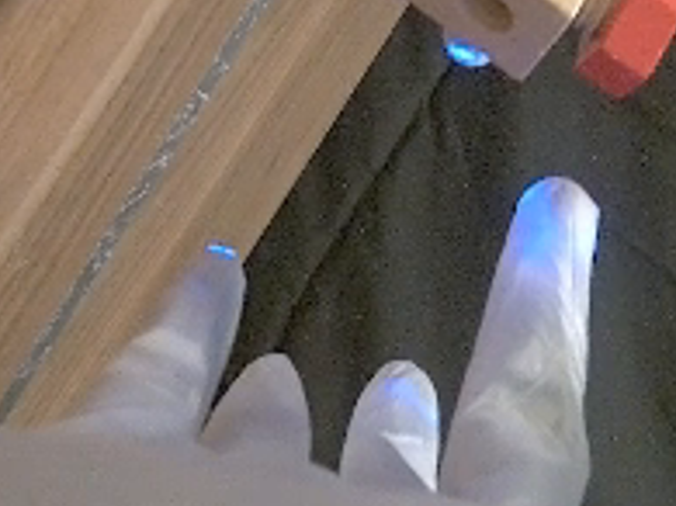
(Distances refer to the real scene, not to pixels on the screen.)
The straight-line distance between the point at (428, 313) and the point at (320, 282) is 0.090 metres.
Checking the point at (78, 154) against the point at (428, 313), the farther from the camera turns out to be the point at (428, 313).
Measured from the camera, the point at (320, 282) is 0.630 metres away.
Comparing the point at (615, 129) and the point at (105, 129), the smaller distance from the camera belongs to the point at (105, 129).
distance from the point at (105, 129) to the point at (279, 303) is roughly 0.314 metres
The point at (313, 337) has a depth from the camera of 0.621 metres.
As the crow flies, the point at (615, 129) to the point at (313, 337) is 0.297 metres.
